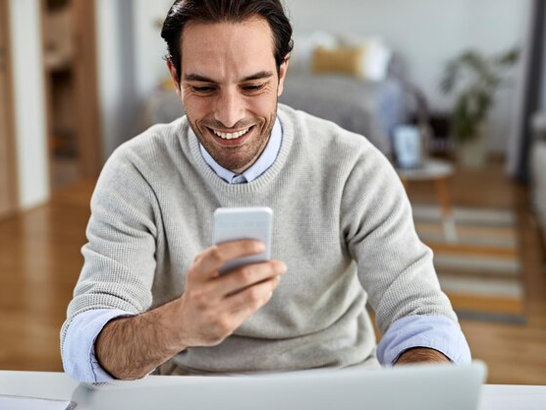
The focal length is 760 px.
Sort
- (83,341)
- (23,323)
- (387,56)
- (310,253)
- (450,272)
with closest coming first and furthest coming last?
1. (83,341)
2. (310,253)
3. (23,323)
4. (450,272)
5. (387,56)

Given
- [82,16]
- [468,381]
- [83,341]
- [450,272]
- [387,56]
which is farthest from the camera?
[387,56]

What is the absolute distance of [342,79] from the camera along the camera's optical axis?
563 cm

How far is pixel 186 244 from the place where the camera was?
1.22m

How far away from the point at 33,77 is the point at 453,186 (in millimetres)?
2906

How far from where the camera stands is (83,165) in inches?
217

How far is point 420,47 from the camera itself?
21.3ft

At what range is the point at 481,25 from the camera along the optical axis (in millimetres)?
6324

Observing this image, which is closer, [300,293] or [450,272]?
[300,293]

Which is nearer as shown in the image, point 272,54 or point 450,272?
point 272,54

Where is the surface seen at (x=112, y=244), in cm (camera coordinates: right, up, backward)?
(-24, -6, -116)

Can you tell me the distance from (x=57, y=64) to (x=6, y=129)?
1.65m

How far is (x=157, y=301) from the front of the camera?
127cm

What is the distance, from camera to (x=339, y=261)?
125 centimetres

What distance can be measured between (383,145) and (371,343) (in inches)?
116

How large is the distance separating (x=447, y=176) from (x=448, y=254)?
6.33 ft

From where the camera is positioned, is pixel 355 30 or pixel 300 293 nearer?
pixel 300 293

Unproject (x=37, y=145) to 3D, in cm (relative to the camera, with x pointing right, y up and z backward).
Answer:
(-148, 38, -481)

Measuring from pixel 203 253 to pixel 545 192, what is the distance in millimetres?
3263

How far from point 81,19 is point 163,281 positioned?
447cm

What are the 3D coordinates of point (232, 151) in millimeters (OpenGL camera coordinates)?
(-62, 81, -1163)

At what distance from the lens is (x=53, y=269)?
3467mm

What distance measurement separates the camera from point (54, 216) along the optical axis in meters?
4.42
